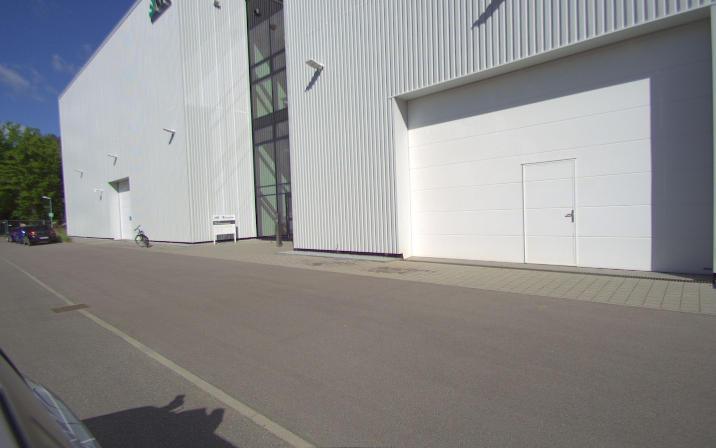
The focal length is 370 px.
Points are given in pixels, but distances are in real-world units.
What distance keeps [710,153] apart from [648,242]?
1758mm

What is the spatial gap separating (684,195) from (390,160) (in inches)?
246

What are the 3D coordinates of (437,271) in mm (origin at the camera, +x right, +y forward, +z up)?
(1902, 8343, -1071)

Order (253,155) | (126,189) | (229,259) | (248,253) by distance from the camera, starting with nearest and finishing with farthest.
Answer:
(229,259) < (248,253) < (253,155) < (126,189)

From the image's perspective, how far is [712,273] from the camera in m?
6.51

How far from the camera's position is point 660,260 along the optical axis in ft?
23.0

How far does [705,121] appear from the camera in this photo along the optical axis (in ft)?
21.2

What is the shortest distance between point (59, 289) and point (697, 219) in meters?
13.8

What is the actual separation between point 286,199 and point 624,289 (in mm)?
16019

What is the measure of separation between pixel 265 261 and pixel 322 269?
9.68 ft

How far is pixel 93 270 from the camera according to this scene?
1221 cm

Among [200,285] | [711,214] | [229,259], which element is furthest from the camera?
[229,259]

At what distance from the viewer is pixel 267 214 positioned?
22604 mm

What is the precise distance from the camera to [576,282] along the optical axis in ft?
21.5

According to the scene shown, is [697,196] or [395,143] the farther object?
[395,143]

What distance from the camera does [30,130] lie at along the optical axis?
173 feet

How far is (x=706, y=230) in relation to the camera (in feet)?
21.4

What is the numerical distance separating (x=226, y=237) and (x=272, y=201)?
3.69m

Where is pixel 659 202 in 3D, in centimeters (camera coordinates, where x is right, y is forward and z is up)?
(573, 693, 37)

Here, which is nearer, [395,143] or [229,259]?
[395,143]

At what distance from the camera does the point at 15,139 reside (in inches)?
1941

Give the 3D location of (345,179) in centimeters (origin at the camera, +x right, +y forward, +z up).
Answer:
(-21, 1150, 129)

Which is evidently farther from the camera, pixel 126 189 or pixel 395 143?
pixel 126 189
